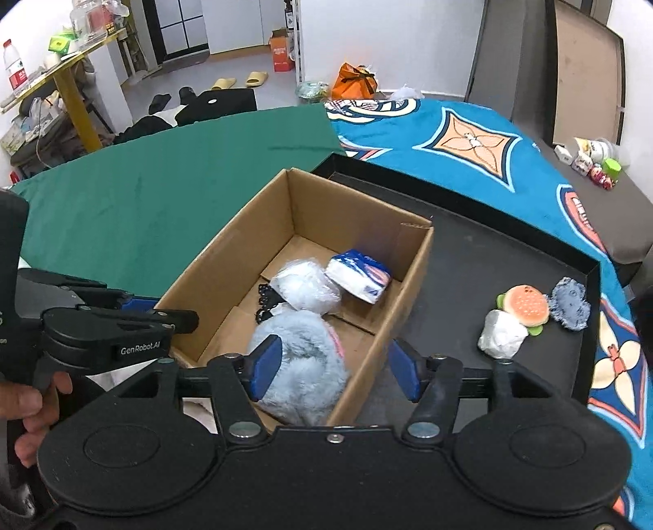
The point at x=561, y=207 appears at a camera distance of 0.381 m.
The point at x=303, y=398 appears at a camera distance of 0.186 m.
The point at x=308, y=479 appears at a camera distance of 0.044 m.
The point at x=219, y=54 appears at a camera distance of 1.974 m.
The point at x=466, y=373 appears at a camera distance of 0.085 m.
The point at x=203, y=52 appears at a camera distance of 2.163 m.
